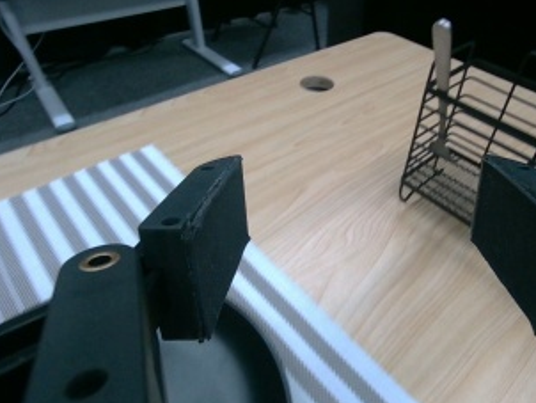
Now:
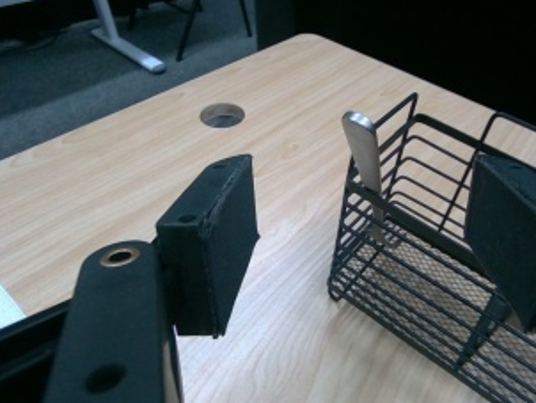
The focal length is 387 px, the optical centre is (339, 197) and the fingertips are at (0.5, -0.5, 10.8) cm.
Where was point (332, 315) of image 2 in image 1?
[401, 209]
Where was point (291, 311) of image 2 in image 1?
[372, 204]
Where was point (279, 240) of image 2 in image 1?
[360, 164]
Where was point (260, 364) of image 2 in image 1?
[350, 229]
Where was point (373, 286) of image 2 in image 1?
[441, 185]
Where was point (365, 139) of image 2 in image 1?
[445, 38]
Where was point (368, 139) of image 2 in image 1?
[447, 39]
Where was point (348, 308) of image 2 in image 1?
[415, 205]
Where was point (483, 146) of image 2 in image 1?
[519, 81]
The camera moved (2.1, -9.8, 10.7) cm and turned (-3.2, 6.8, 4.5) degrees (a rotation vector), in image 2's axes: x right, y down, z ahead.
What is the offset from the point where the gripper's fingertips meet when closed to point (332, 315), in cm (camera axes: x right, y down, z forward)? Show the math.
Match in image 1: (401, 209)
Lens distortion: small
Corrected for the turn = (401, 209) rotated by (3.2, -6.8, -4.5) degrees = (354, 184)
Shift in y = 184 - 315 = -131 px
Pixels from centre = 184 - 197 = -13 px
Depth = (focal length * move down - pixels from centre * move ahead) / shift = (387 * (-9.8) - (-13) * 10.7) / (-131) = (-3792.6 - (-139.1)) / (-131) = -3653.5 / (-131) = 27.9 cm
Right of the camera = (x - centre x) * depth / focal length = (332 - 339) * 27.9 / 387 = -0.5 cm
Down from the camera = (y - centre y) * depth / focal length = (315 - 197) * 27.9 / 387 = 8.5 cm
From the fingertips = (right, down, depth) - fingertips = (-0.5, 8.5, 27.9) - (0.5, -0.5, 10.8) = (-1.0, 9.0, 17.1) cm
Between the fingers? no
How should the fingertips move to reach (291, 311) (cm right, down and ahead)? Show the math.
Match in image 1: (372, 204)
Lens distortion: small
Corrected for the turn = (372, 204) rotated by (3.2, -6.8, -4.5) degrees = (326, 182)
Shift in y = 182 - 311 = -129 px
Pixels from centre = 182 - 197 = -15 px
Depth = (focal length * move down - pixels from centre * move ahead) / shift = (387 * (-9.8) - (-15) * 10.7) / (-129) = (-3792.6 - (-160.5)) / (-129) = -3632.1 / (-129) = 28.2 cm
Right of the camera = (x - centre x) * depth / focal length = (291 - 339) * 28.2 / 387 = -3.5 cm
Down from the camera = (y - centre y) * depth / focal length = (311 - 197) * 28.2 / 387 = 8.3 cm
From the fingertips = (right, down, depth) - fingertips = (-3.5, 8.3, 28.2) - (0.5, -0.5, 10.8) = (-4.0, 8.8, 17.4) cm
Between the fingers? no
